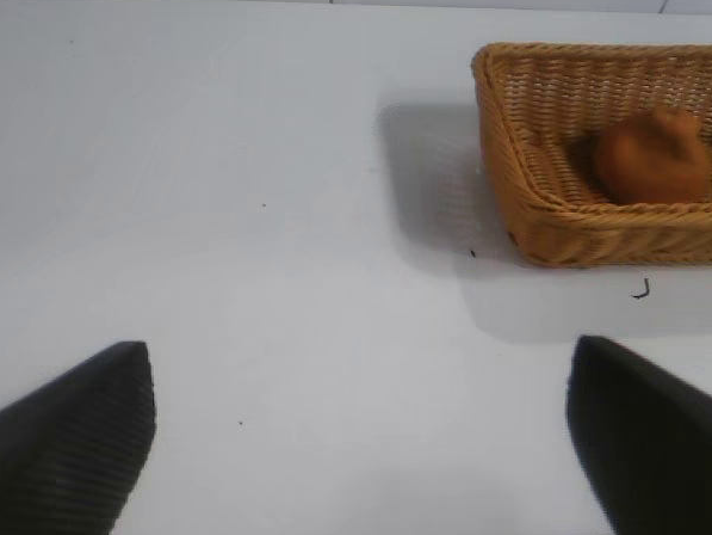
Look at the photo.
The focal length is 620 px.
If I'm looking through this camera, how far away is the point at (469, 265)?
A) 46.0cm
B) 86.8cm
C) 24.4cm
A

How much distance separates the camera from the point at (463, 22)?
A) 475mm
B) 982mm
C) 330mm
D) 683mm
D

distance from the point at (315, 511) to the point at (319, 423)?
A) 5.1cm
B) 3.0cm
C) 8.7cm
A

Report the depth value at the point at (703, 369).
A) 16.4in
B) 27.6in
A

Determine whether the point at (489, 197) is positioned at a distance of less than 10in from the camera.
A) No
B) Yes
A

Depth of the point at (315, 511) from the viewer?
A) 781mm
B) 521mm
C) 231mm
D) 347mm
D

